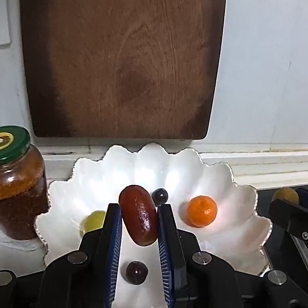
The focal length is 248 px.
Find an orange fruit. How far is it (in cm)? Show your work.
Position in the image: (201, 211)
Opposite edges: (197, 227), (204, 195)
Span in pixels = sqrt((204 - 197)^2 + (227 - 195)^2) = 33 px
Actual span ≈ 4.6 cm
Depth = focal length * actual span / span in pixels = 248 * 4.6 / 33 = 34.6 cm
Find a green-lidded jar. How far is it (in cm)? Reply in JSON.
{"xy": [9, 180], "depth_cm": 25.7}
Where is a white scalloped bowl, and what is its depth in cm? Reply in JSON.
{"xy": [238, 225], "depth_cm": 31.0}
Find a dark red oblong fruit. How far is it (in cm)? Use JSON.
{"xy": [139, 215], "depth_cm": 11.6}
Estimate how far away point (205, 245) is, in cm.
31.2
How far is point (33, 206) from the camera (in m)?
0.289
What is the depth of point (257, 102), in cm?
38.4
